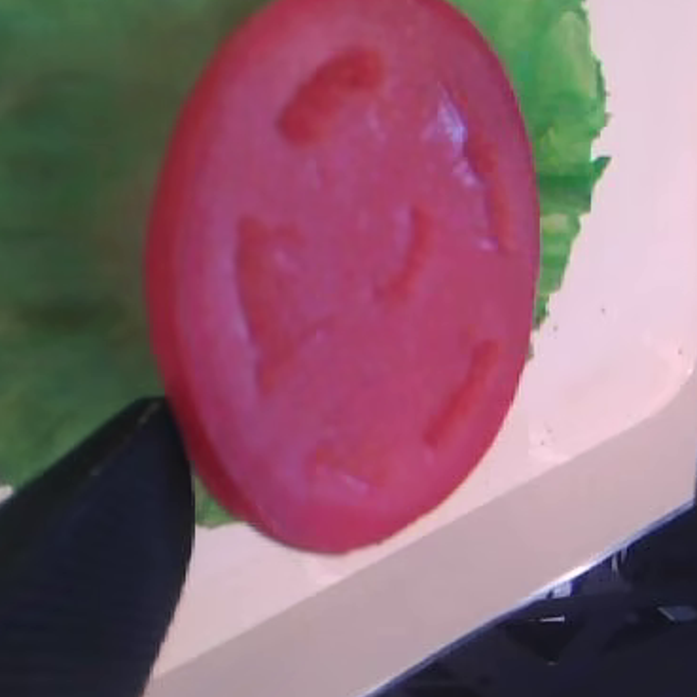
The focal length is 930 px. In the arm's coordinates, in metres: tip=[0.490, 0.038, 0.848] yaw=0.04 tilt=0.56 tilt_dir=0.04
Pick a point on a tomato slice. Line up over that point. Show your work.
Tomato slice: pixel (343, 243)
Where the gripper would land: (412, 404)
Gap right in the image ≈ -0.007 m
Gap up in the image ≈ 0.024 m
Image right, in the arm's axes = (cos(yaw), sin(yaw)) = (cos(0.04), sin(0.04)) = (0.999, 0.040)
Image up, in the arm's axes = (-sin(yaw), cos(yaw)) = (-0.040, 0.999)
Move = gap right × image right + gap up × image up = -0.007 × (0.999, 0.040) + 0.024 × (-0.040, 0.999) = (-0.008, 0.024) m
Goal = tip + move = (0.490, 0.038) + (-0.008, 0.024) = (0.482, 0.062) m
Length of the move = √((-0.008)² + 0.024²) = 0.025 m
Lined up before the move (within 0.02 m)? 0.025 ≥ 0.02, so no
